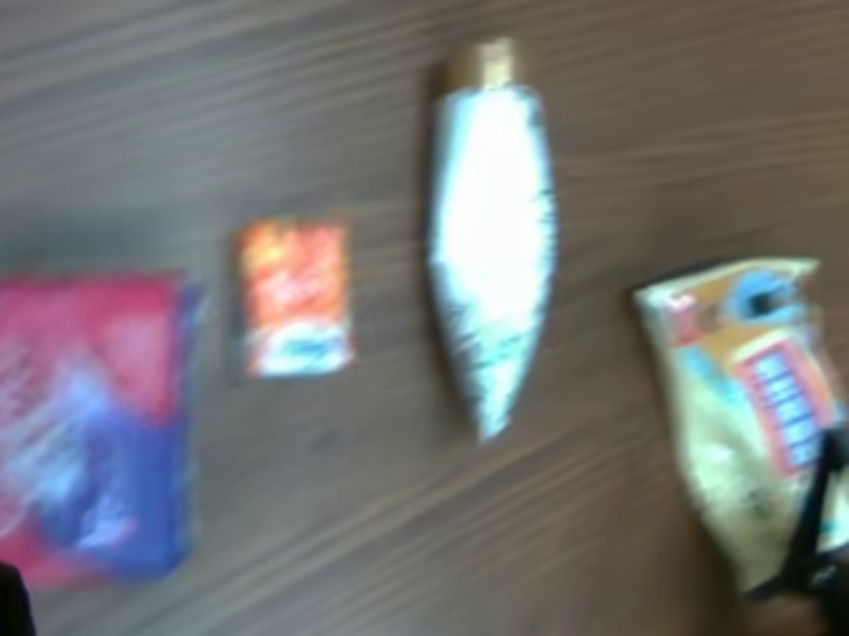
If a divider is placed between the yellow wipes pack and the small orange tissue packet located at (x=289, y=253), on which side of it in the image does the yellow wipes pack end up, left or right? Answer: right
If the image were flipped vertically, which would be further left, the small orange tissue packet located at (x=289, y=253) or the yellow wipes pack? Answer: the small orange tissue packet
Discarding the one that sits lower in the picture, which of the yellow wipes pack or the small orange tissue packet located at (x=289, y=253) is kept? Answer: the small orange tissue packet
